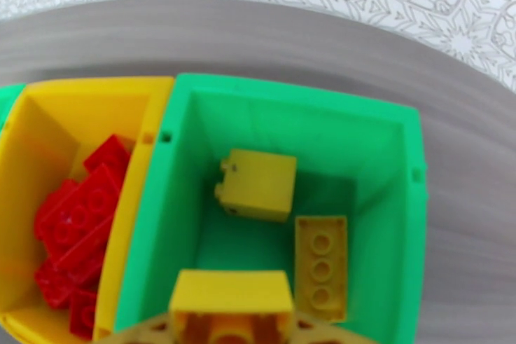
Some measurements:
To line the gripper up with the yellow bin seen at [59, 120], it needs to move 129mm left.
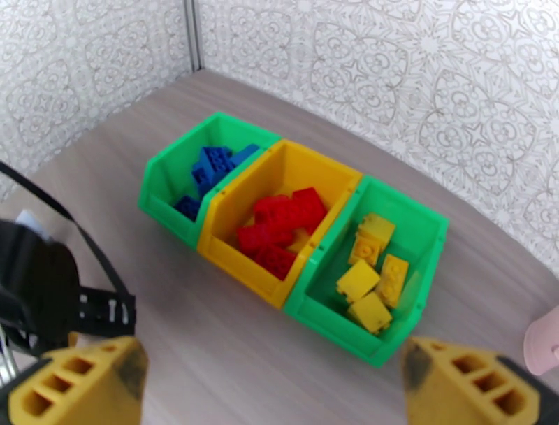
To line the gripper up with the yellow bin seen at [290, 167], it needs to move 15mm right.
